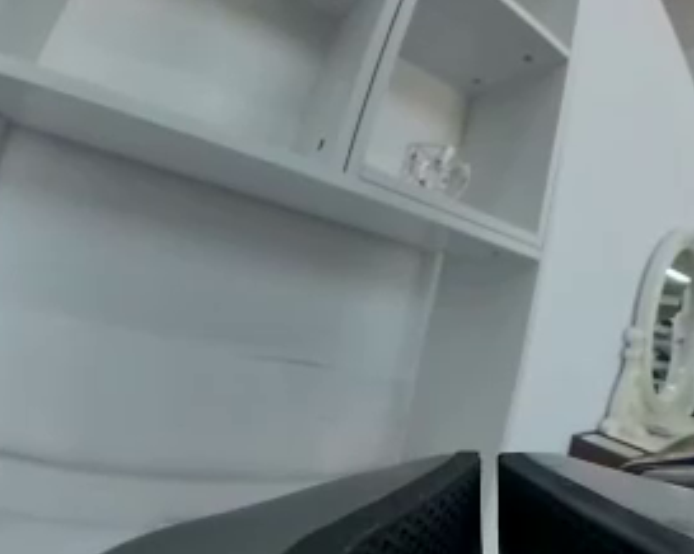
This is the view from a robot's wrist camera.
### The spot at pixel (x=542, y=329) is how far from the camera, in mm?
I'd say 822 millimeters.

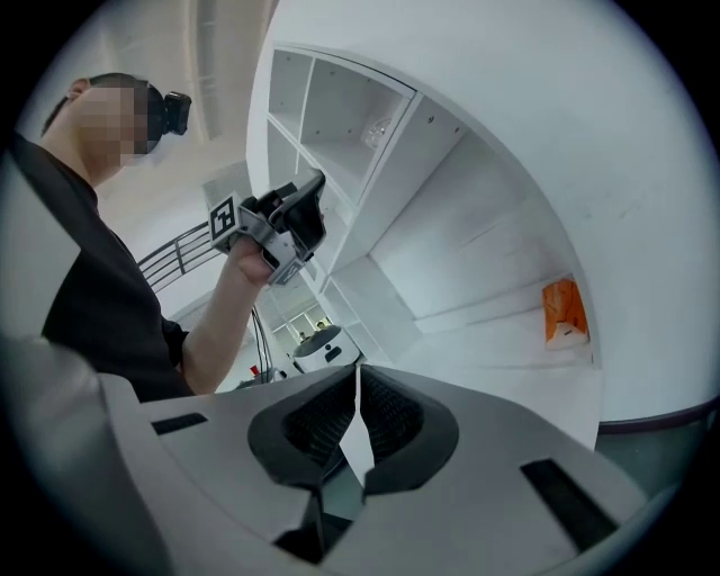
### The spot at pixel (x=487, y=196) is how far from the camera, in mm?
I'd say 350 millimeters.

